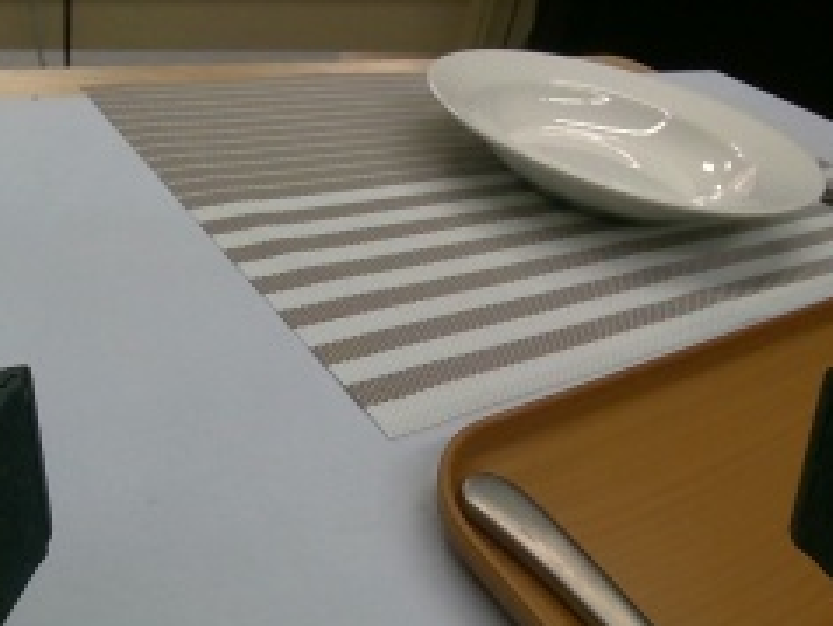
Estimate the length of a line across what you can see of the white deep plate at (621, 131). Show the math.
True size ≈ 19.7 cm
Opposite edges: (428, 78), (810, 205)
Size in the image = √((810 − 428)² + (205 − 78)²) = 403 px
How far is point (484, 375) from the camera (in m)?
0.267
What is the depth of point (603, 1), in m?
1.505
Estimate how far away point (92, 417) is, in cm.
22.0
